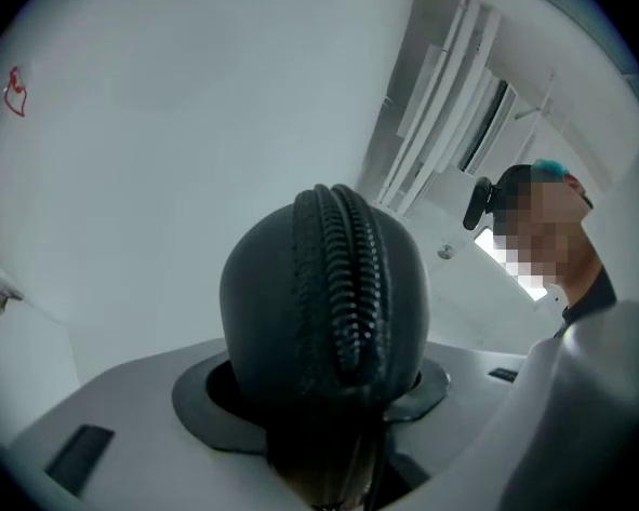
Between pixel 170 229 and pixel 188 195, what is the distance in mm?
117

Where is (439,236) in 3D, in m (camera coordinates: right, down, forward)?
(1.679, -0.264, 1.994)

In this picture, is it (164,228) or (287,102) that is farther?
(287,102)

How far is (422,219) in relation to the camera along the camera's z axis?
2.031 metres

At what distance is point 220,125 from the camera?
0.317 meters

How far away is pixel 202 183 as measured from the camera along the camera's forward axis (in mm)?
383

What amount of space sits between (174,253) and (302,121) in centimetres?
67.7

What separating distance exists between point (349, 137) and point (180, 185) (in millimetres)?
1008

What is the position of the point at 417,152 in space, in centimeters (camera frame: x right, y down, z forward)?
(84.6, -86.9, 113.5)

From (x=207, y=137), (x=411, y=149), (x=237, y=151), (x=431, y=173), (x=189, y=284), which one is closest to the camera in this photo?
(x=207, y=137)

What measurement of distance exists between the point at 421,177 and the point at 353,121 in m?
0.837

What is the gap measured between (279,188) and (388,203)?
1.287 meters

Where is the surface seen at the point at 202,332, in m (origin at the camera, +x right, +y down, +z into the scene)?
(-0.686, 0.461, 0.787)

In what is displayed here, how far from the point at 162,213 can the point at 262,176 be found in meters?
0.368

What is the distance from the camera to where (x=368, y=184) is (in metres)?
1.942

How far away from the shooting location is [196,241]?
47.6 cm

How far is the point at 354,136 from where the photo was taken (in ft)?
3.135

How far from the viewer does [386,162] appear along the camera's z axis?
5.509 ft

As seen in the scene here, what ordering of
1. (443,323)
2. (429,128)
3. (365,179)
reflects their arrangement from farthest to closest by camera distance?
(443,323) > (365,179) > (429,128)

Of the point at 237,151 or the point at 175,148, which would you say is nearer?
the point at 175,148

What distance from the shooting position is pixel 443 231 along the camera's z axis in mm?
1864

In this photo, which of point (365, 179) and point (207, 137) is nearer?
point (207, 137)

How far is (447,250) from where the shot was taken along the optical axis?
1637 mm
